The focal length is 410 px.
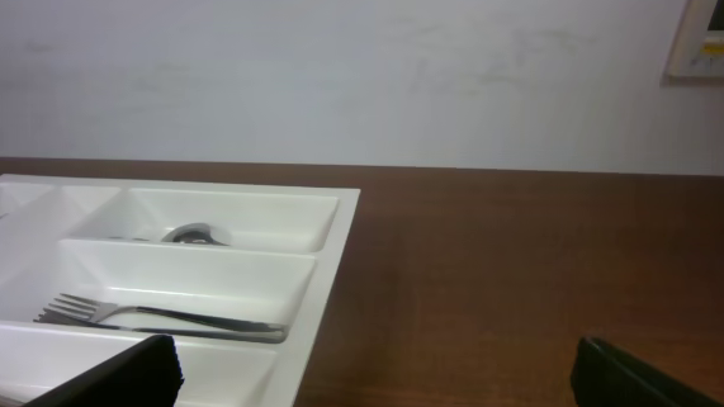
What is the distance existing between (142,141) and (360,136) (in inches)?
13.98

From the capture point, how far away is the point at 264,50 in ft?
1.890

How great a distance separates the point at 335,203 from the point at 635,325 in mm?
284

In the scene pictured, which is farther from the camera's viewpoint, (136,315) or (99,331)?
(136,315)

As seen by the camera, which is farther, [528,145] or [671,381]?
[528,145]

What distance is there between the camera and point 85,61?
24.27 inches

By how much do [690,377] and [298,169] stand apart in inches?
19.95

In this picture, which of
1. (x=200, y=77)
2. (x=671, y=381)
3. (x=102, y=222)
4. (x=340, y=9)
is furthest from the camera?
(x=200, y=77)

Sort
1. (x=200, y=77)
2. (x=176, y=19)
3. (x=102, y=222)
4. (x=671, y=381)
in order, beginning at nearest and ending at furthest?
(x=671, y=381)
(x=102, y=222)
(x=176, y=19)
(x=200, y=77)

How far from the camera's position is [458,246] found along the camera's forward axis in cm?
42.9

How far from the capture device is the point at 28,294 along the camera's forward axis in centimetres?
34.3

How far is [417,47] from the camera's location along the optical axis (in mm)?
544

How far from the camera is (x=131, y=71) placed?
615 millimetres

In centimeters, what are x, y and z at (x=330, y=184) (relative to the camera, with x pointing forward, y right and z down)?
(57.6, -4.4, -2.6)

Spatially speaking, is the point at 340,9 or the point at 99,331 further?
the point at 340,9

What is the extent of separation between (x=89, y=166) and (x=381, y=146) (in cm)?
46.0

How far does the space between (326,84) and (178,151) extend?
0.898ft

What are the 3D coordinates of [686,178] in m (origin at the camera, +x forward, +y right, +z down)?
(0.559, 0.454, -0.035)

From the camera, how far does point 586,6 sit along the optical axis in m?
0.495

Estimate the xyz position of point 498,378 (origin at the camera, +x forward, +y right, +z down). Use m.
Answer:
(0.287, 0.097, 0.124)

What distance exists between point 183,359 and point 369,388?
12.5cm

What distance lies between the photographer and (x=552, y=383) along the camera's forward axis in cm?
28.1

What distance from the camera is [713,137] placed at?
0.544 meters
